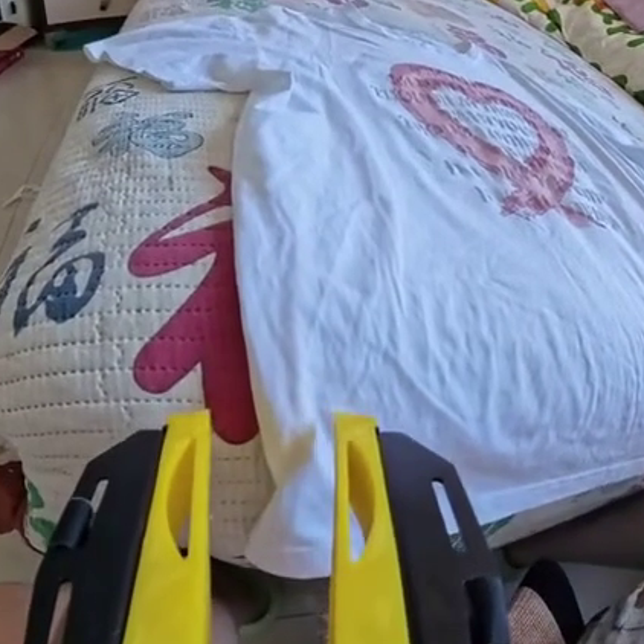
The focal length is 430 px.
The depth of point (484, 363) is 9 inches.
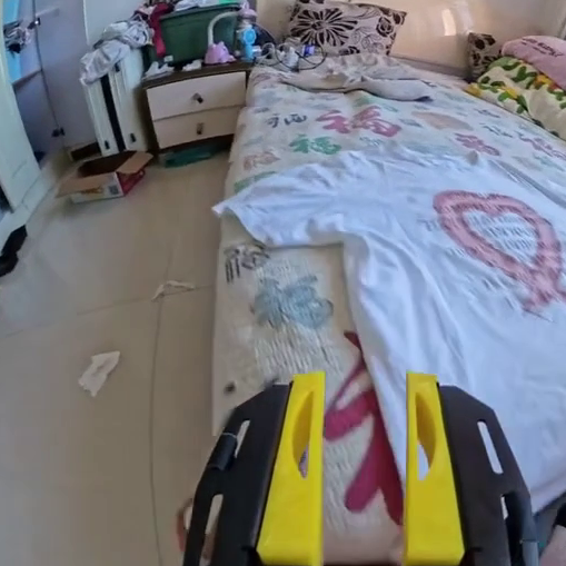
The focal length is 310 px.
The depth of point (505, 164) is 23 inches.
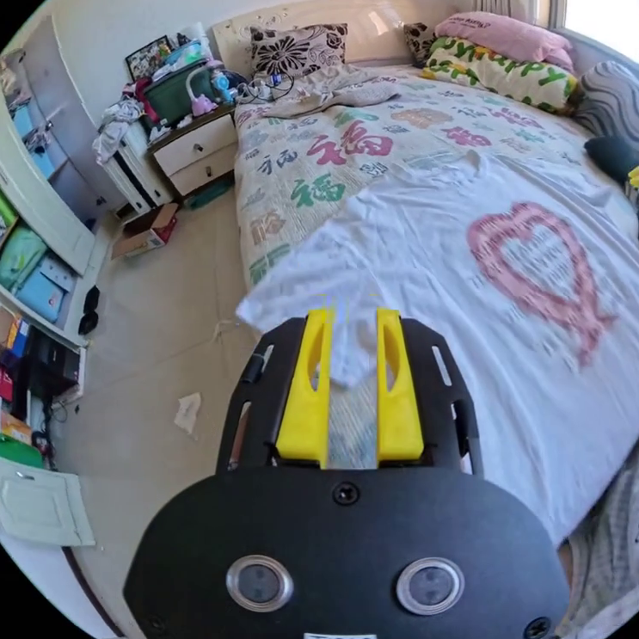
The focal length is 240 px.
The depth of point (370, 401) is 9 inches.
